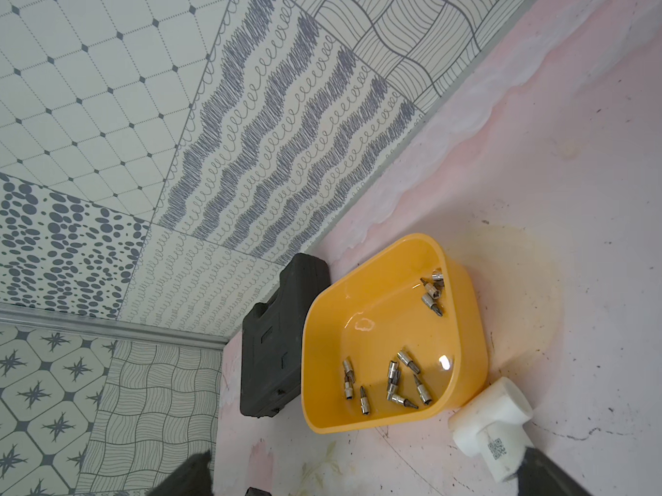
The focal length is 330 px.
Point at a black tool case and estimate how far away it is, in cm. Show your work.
Pixel: (273, 324)
Endpoints: (254, 416), (300, 253)
Size in pixels = sqrt((300 - 254)^2 + (416 - 253)^2) = 169 px
Real size ≈ 26.9 cm
Depth = focal length * real size / size in pixels = 330 * 26.9 / 169 = 52.5 cm
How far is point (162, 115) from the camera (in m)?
0.43
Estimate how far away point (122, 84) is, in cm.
39.6
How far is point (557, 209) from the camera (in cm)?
28.4
